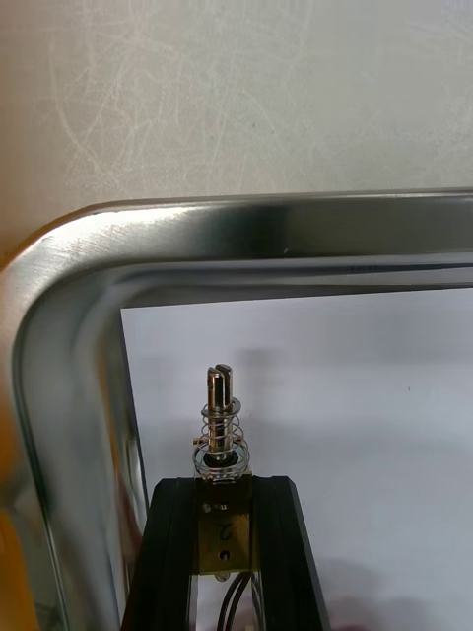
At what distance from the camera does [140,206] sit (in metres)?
0.072

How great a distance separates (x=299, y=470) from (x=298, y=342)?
43 millimetres

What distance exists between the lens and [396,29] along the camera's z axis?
90 millimetres

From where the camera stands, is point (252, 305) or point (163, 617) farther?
point (252, 305)

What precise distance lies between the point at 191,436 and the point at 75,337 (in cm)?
4.7

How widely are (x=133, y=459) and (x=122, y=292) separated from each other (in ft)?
0.177

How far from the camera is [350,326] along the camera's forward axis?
0.354ft

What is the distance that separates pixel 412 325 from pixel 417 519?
6.7 cm

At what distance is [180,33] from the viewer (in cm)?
9.0

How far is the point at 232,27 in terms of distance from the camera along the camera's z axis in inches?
3.55

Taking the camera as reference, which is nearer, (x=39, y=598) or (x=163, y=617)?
(x=163, y=617)

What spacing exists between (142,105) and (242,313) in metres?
0.059

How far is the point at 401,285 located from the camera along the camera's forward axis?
4.10 inches

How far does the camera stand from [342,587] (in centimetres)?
13.2

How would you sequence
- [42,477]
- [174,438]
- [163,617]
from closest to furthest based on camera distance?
[163,617] < [42,477] < [174,438]

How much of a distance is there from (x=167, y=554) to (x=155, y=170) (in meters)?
0.087

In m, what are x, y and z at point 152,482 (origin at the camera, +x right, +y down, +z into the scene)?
(-0.024, 0.056, 0.121)

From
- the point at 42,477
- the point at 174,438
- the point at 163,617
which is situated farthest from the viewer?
the point at 174,438

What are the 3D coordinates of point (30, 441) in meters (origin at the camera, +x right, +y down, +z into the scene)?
(-0.044, 0.030, 0.086)

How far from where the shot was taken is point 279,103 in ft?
0.309

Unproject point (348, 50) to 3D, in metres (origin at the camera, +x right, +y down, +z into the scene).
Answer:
(0.029, -0.061, 0.091)

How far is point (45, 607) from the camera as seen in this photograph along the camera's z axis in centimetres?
9.9

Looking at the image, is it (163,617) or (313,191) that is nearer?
(163,617)
